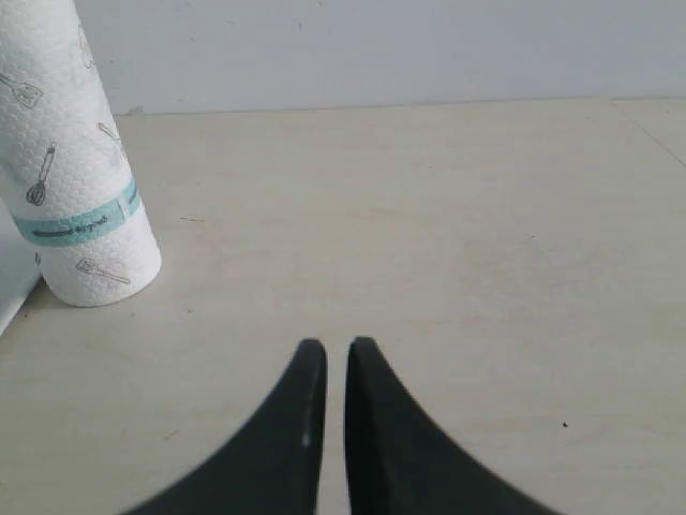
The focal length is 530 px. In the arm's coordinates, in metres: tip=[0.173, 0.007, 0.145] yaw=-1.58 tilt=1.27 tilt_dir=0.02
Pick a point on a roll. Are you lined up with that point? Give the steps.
Roll: pixel (70, 193)
Going straight down, the gripper lands: below the picture
Offset right in the picture ≈ -0.172 m
Offset up in the picture ≈ 0.202 m
Picture right, in the arm's axes = (cos(yaw), sin(yaw)) = (cos(-1.58), sin(-1.58)) = (-0.009, -1.000)
Picture up, in the arm's axes = (-sin(yaw), cos(yaw)) = (1.000, -0.009)
Move = offset right × picture right + offset up × picture up = -0.172 × (-0.009, -1.000) + 0.202 × (1.000, -0.009) = (0.204, 0.170) m
Goal = tip + move = (0.173, 0.007) + (0.204, 0.170) = (0.377, 0.177) m
Length of the move = √(0.204² + 0.170²) = 0.266 m
Lined up (within 0.02 m)? 0.266 ≥ 0.02, so no
